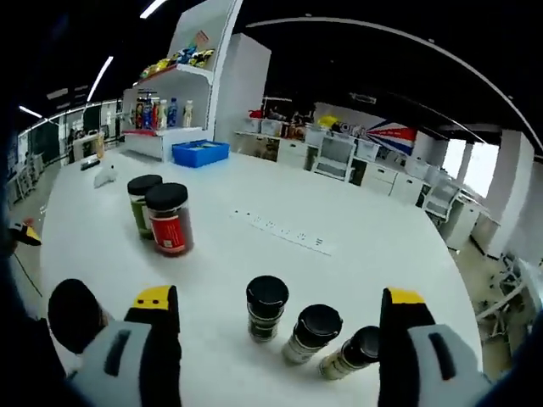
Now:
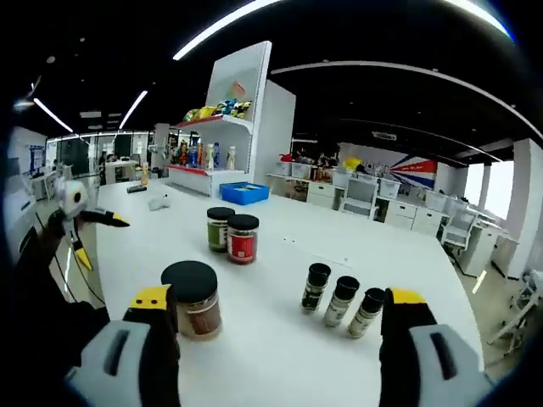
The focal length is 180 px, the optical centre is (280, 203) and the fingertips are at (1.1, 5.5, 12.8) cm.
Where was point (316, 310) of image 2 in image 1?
[271, 339]
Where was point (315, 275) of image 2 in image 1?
[258, 306]
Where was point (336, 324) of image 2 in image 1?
[301, 362]
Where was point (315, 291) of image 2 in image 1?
[264, 323]
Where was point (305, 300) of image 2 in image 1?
[252, 329]
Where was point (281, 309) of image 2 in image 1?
[222, 336]
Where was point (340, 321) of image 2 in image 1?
[308, 360]
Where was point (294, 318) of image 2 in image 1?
[241, 351]
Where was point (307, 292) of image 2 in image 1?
[252, 322]
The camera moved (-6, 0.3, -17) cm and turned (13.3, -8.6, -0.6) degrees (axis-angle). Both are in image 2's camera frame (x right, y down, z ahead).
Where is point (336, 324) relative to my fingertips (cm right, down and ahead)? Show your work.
Same point in image 1: (301, 362)
Lens distortion: too large to triangulate
Estimated depth ≈ 27.4 cm
Right of the camera ≈ 10.7 cm
Down from the camera ≈ 23.1 cm
From the fingertips = (right, down, depth) − fingertips = (10.7, 23.1, 27.4) − (1.1, 5.5, 12.8) = (9.6, 17.6, 14.6) cm
If I closed now, would that point be between the fingertips? no
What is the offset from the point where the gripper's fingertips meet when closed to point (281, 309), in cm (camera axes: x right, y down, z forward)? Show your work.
Same point in image 1: (222, 336)
Lens distortion: too large to triangulate
Estimated depth ≈ 31.9 cm
Right of the camera ≈ 0.2 cm
Down from the camera ≈ 21.6 cm
From the fingertips = (right, down, depth) − fingertips = (0.2, 21.6, 31.9) − (1.1, 5.5, 12.8) = (-0.9, 16.1, 19.1) cm
If I closed now, would that point be between the fingertips? no
